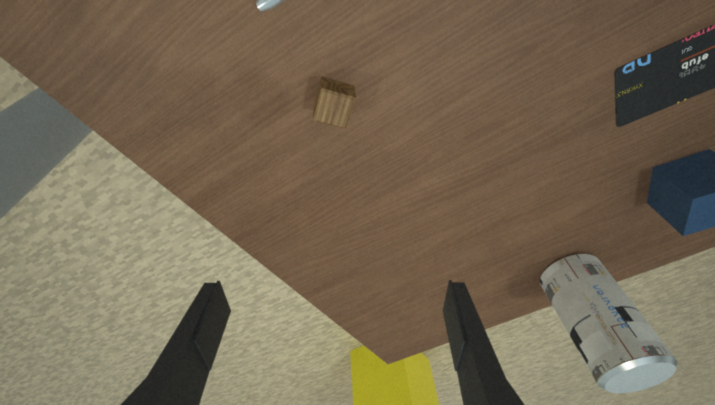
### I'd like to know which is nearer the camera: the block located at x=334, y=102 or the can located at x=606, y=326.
When the block located at x=334, y=102 and the can located at x=606, y=326 are compared by distance to the camera, the closer is the block.

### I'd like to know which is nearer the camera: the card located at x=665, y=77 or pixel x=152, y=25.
When the card located at x=665, y=77 and pixel x=152, y=25 are compared by distance to the camera, the closer is pixel x=152, y=25.

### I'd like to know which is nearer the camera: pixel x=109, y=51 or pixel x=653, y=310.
When pixel x=109, y=51 and pixel x=653, y=310 are compared by distance to the camera, the closer is pixel x=109, y=51.

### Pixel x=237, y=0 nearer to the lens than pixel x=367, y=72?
Yes

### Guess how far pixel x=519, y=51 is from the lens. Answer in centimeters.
The z-distance from the camera to pixel x=519, y=51 is 24.9 centimetres.

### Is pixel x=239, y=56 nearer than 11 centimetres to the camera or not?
No

